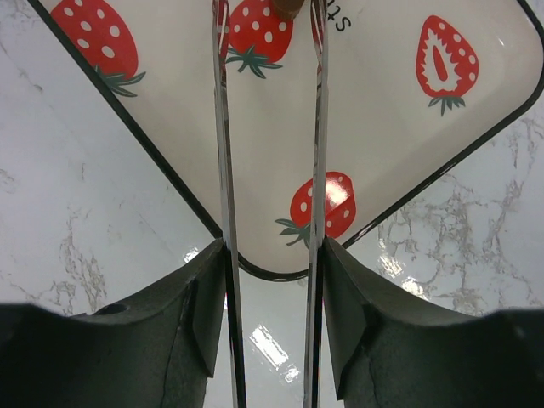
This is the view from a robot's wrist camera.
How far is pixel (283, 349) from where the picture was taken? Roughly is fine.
0.25 meters
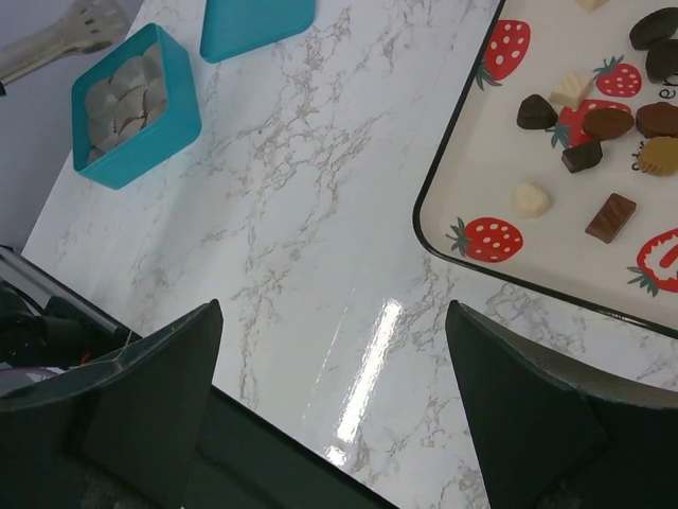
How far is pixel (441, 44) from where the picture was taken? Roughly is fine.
0.44 meters
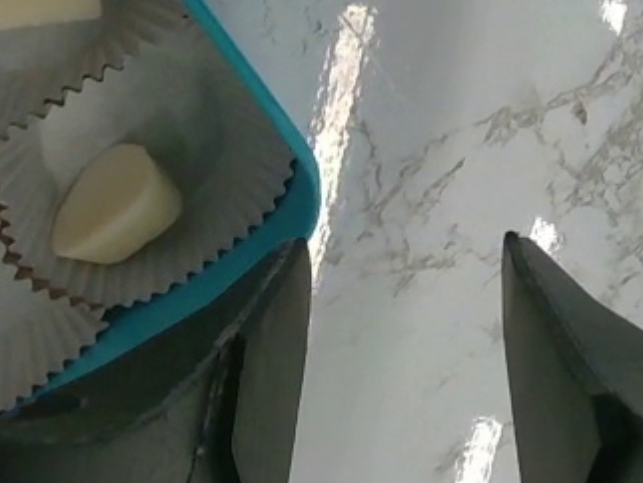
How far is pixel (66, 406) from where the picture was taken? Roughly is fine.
0.08 meters
